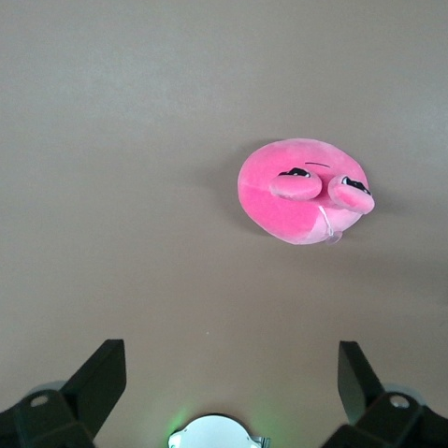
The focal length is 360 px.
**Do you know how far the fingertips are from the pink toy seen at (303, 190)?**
10.8 in away.

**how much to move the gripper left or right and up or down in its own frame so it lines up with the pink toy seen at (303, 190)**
Shift 2.5 in right and 3.2 in up.

